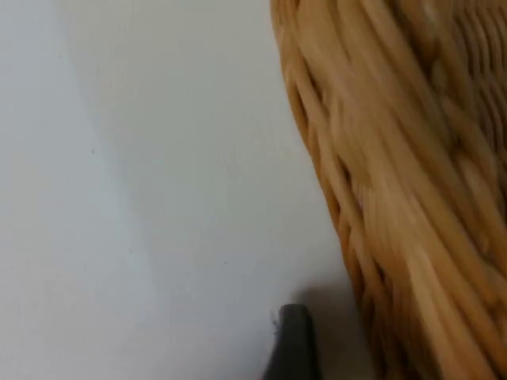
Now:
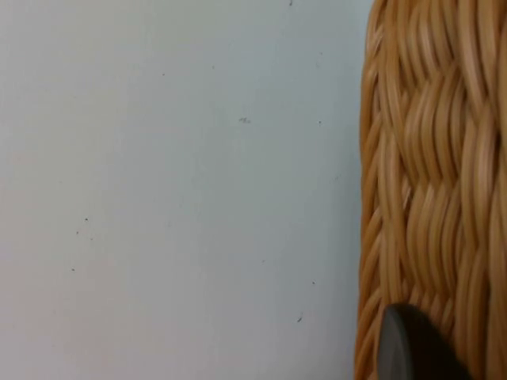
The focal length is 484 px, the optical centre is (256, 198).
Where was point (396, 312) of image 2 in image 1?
on the gripper
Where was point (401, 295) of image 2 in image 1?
moved
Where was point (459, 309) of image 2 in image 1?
on the gripper
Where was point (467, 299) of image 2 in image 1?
moved
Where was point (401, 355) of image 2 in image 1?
on the gripper
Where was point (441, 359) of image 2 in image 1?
on the gripper
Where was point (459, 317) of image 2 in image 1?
on the gripper
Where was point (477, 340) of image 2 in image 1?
on the gripper
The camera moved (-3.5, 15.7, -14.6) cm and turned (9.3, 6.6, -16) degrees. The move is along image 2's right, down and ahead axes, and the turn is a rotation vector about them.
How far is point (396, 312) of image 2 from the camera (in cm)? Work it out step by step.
Match in image 1: it moves with the camera, so can't triangulate
Depth ≈ 11.0 cm
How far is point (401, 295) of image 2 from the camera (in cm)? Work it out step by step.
Match in image 1: it moved, so can't triangulate
Depth ≈ 13.2 cm
